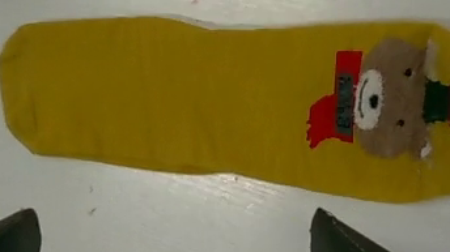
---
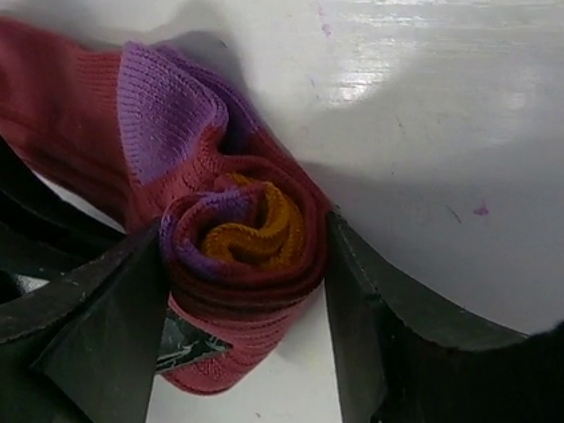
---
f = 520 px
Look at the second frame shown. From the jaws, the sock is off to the left as seen in the photo.
